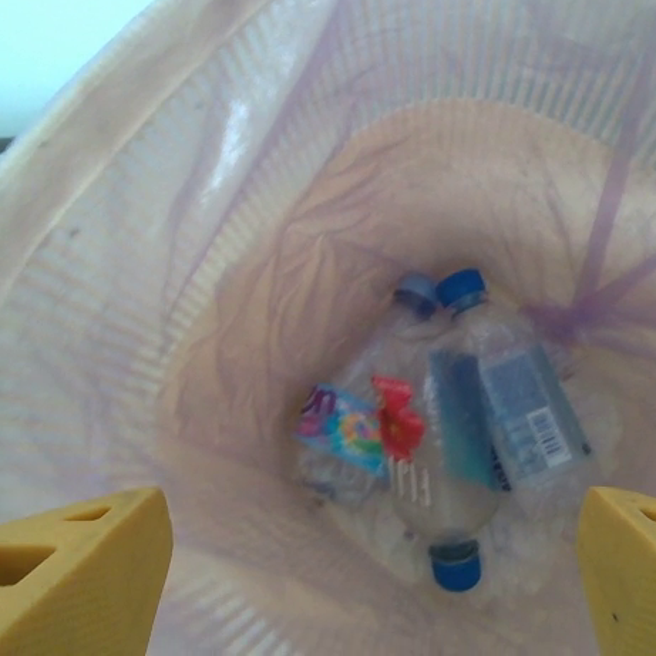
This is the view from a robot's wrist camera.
In a 180-degree rotated copy of this photo, is the gripper to the left of the blue-capped bottle located at x=541, y=446?
no
Would telling the robot to swing its gripper rightward in the camera frame send it toward it or away from it, with respect to the blue cap located at x=456, y=562?
toward it
Moving sideways at a steady speed, the blue cap located at x=456, y=562 would exit the picture slowest by heading which way, left or right?
left
Suppose the image were accidentally flipped top-to-bottom. On which side of centre would the blue-capped bottle located at x=541, y=446 then be, right or left?
right
